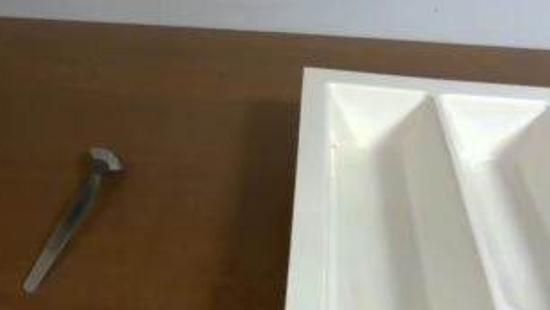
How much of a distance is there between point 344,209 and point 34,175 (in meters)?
0.21

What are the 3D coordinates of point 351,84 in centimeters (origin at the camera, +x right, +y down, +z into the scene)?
(5.2, -4.9, 41.7)

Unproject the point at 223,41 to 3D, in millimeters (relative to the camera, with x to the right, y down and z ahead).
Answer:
(-54, -113, 586)

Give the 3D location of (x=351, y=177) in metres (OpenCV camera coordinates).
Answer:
(0.053, 0.016, 0.415)

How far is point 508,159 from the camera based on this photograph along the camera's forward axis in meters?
0.43

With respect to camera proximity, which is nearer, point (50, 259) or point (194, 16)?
point (50, 259)

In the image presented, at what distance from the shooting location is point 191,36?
1.948 ft

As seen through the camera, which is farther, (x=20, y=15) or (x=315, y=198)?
(x=20, y=15)

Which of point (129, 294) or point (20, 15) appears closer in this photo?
point (129, 294)

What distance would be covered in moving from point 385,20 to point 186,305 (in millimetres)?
404

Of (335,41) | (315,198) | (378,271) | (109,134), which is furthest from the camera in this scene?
(335,41)

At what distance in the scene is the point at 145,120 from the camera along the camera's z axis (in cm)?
45.5

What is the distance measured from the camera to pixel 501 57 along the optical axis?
0.59 meters

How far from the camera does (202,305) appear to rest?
0.31m

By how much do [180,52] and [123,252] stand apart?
0.28 meters

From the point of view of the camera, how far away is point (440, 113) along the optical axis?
400 mm

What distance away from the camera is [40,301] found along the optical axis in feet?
0.97

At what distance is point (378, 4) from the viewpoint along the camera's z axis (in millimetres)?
598

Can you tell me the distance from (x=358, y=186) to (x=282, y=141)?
0.07 m

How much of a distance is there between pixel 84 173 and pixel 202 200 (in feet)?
0.29

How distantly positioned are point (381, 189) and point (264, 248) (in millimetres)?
104

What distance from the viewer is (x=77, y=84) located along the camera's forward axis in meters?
0.50

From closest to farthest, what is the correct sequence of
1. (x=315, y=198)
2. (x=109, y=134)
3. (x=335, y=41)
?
(x=315, y=198)
(x=109, y=134)
(x=335, y=41)
